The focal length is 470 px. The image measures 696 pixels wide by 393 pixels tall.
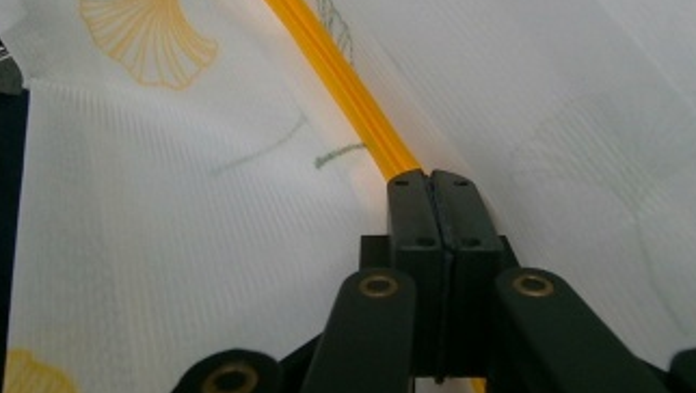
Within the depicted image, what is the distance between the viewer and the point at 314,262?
10.5 centimetres

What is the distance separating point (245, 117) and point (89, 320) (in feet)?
0.198

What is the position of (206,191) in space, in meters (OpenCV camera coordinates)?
(-0.035, -0.002, 0.122)

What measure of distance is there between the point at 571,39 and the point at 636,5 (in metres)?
0.017

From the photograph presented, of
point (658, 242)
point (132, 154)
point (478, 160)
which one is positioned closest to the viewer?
point (658, 242)

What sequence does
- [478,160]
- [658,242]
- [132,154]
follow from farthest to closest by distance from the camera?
[132,154], [478,160], [658,242]

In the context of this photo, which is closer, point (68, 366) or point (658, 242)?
point (658, 242)

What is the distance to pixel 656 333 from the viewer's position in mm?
83

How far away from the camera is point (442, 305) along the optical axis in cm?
7.8

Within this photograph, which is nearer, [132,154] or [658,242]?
[658,242]

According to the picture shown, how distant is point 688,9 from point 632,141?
0.035 meters

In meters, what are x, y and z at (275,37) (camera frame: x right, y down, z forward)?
(-0.022, -0.049, 0.146)

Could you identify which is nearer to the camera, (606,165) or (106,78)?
(606,165)

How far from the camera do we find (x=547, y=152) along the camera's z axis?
0.093 m

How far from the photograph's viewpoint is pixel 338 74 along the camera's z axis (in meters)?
0.130

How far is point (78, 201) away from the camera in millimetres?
128

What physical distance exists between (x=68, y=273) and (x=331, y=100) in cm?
7.6

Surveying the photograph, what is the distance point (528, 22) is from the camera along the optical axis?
0.403 ft

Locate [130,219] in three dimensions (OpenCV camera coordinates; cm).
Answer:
(-5.3, 0.5, 12.1)

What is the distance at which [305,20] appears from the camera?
14.5 cm

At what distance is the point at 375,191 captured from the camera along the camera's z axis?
11.0 cm

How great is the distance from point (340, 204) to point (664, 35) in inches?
3.55

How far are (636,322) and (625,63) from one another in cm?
6.6
